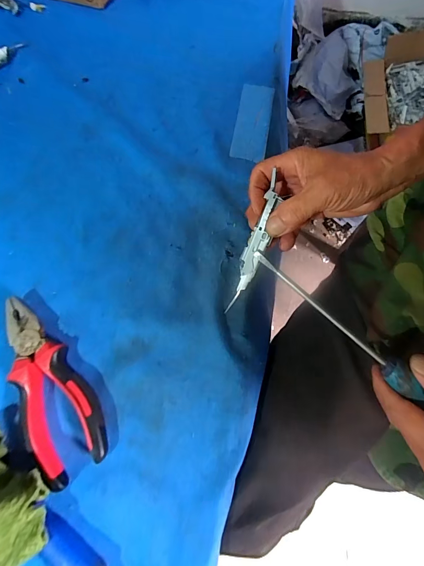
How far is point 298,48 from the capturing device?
0.771 meters

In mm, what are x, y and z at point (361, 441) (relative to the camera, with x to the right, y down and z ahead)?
(150, 147, 334)

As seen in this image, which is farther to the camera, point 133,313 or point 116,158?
point 116,158

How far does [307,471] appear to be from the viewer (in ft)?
1.041

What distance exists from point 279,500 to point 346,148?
98.0cm

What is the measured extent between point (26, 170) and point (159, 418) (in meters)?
0.302

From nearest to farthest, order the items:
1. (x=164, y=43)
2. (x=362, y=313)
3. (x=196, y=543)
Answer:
(x=196, y=543), (x=362, y=313), (x=164, y=43)

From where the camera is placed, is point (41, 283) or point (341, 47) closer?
point (41, 283)

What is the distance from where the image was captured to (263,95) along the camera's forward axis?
358 mm

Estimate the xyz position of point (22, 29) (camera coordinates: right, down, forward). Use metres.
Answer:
(-0.264, -0.360, 0.424)

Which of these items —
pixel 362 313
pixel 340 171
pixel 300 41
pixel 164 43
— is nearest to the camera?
pixel 340 171

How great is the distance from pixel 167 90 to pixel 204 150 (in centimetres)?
11.0

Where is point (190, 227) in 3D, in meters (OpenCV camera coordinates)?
(-0.020, -0.066, 0.344)

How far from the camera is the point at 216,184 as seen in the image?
34.6 cm

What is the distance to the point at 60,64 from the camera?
409 mm

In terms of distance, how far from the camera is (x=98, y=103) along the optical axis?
39.3cm

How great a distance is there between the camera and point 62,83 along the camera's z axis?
401mm

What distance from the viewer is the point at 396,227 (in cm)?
34.1

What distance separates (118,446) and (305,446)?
0.161m

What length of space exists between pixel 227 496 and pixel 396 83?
1060 millimetres

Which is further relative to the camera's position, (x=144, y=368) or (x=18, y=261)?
(x=18, y=261)

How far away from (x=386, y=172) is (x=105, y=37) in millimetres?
424

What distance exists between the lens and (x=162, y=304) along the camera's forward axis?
1.095 ft
